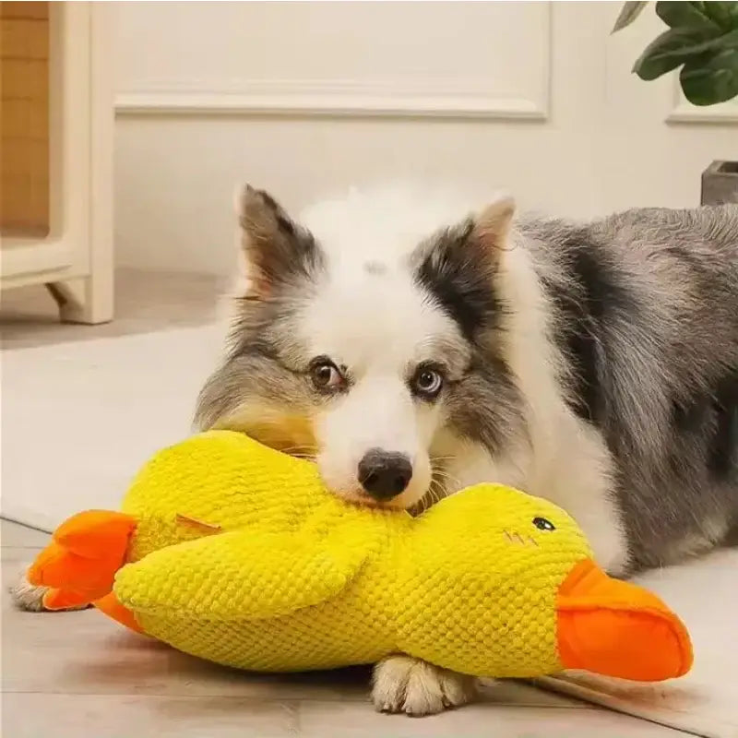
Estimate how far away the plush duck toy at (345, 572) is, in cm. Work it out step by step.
Opposite edges: (53, 530), (691, 660)
True span ≈ 38.7 cm
Apparent span = √((691 − 53)² + (660 − 530)²) = 651 px
Focal length ≈ 2300 px
Distance from the camera = focal length × true span / apparent span = 2300 × 38.7 / 651 = 136.7 cm
